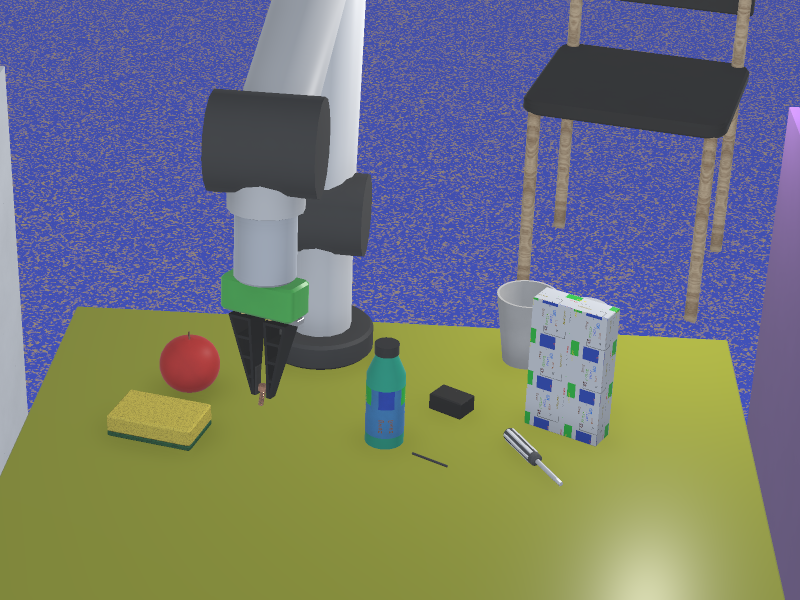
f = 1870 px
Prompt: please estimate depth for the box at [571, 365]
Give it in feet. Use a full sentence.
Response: The range from the camera to the box at [571, 365] is 7.4 feet.

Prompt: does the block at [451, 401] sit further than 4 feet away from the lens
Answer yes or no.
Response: Yes

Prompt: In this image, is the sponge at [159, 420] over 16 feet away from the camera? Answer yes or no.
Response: No

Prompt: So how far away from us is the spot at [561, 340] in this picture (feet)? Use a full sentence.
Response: The range from the camera to the spot at [561, 340] is 7.4 feet.

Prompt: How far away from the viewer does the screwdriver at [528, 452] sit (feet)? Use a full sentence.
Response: In camera coordinates, the screwdriver at [528, 452] has a depth of 7.4 feet.

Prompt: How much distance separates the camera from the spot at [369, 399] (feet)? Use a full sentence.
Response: The camera's distance to the spot at [369, 399] comes out to 7.4 feet.

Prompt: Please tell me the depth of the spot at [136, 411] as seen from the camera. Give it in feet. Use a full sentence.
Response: Along the camera's viewing axis, the spot at [136, 411] is 7.5 feet out.

